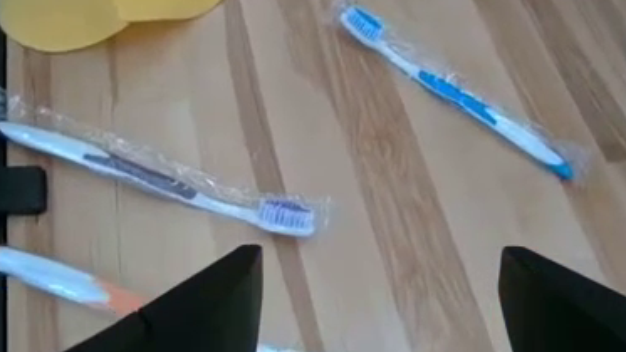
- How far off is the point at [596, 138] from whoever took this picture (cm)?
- That's 37.0 cm.
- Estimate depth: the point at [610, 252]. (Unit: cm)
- The depth is 32.8 cm.
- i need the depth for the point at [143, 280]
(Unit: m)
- It's roughly 0.271 m from the lens.
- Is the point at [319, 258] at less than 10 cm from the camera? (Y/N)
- N.
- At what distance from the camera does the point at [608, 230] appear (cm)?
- Somewhere near 33.5 cm.
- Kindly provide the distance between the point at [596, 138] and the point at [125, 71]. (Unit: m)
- 0.312 m
